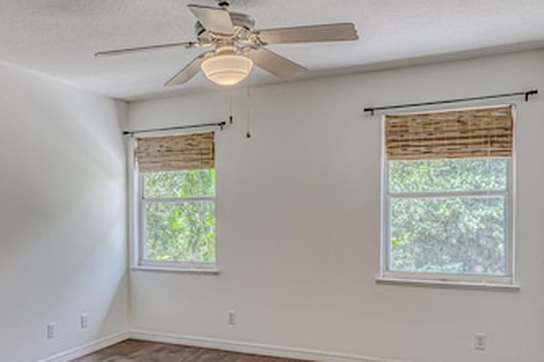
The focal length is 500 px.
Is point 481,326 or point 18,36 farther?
point 481,326

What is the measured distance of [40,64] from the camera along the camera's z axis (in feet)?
12.3

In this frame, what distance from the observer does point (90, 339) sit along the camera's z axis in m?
4.47

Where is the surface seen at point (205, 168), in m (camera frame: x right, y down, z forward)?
(-0.68, -0.12, 4.86)

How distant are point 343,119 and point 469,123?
3.14 feet

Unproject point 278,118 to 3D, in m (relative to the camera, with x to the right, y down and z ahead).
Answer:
(0.04, -0.56, 4.53)

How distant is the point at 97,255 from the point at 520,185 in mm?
3606

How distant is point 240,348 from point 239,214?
1.25 meters

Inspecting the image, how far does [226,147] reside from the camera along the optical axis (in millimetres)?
4737

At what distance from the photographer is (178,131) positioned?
492 centimetres

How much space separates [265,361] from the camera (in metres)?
4.34

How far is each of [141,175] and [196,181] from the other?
671 millimetres

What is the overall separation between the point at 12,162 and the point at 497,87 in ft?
12.3

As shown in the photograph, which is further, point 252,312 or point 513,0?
point 252,312

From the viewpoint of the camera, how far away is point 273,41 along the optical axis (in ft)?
7.96

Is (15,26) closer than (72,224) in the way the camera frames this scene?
Yes

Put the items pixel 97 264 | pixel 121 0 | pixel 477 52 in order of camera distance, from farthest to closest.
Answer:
pixel 97 264
pixel 477 52
pixel 121 0

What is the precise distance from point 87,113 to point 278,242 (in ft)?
7.07

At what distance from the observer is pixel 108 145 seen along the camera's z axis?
4812 mm

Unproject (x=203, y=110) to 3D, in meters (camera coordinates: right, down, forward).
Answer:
(-0.69, -0.69, 4.83)

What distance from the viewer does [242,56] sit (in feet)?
8.11

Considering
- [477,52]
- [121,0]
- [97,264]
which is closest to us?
[121,0]

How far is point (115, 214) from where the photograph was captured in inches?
191
